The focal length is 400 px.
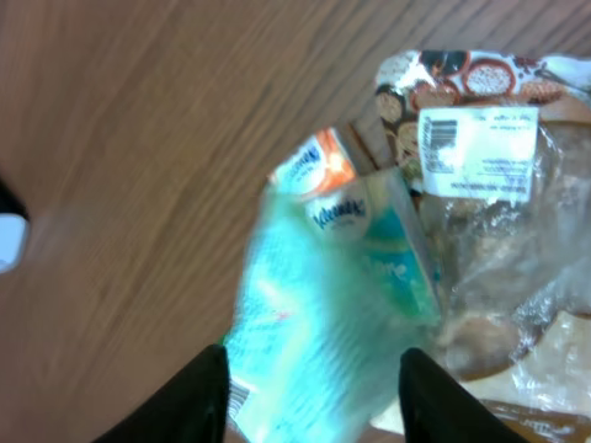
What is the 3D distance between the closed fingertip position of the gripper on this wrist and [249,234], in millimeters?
193

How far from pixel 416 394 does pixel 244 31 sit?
236 millimetres

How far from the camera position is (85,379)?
17.56 inches

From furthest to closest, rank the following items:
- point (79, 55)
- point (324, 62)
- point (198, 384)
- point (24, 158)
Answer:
point (24, 158), point (79, 55), point (324, 62), point (198, 384)

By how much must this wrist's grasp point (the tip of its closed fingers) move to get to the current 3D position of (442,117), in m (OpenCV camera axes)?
(0.061, -0.081, 0.082)

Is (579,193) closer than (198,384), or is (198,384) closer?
(198,384)

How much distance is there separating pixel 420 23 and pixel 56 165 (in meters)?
0.345

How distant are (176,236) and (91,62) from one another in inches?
6.14

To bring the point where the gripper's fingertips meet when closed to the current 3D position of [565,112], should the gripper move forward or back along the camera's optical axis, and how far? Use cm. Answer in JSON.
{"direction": "forward", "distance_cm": 5.7}

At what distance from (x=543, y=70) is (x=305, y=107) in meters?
0.126

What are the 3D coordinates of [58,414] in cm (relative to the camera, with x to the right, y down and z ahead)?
(-28.7, 23.5, 50.0)

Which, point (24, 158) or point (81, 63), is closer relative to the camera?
point (81, 63)

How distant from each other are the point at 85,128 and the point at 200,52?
144 millimetres

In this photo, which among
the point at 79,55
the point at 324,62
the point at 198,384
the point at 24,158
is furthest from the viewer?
the point at 24,158

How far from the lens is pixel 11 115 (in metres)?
0.403

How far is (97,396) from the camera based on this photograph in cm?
44.3

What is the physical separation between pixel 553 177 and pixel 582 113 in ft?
0.088

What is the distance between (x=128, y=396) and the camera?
0.411 meters

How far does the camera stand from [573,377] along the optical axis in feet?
0.612

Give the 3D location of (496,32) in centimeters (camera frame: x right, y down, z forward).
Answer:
(9.4, -8.8, 18.0)

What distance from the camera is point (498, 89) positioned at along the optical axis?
16.7cm

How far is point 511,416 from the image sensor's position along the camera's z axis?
20.5 centimetres

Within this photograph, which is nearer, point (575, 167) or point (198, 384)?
point (198, 384)

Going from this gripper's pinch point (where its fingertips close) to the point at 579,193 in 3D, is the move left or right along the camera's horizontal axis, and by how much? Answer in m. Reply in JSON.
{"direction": "right", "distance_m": 0.112}

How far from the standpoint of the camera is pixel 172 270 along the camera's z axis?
33.3 centimetres

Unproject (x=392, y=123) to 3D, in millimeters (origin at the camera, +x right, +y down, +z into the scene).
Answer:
(51, -51, 207)

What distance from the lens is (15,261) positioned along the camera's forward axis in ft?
1.519
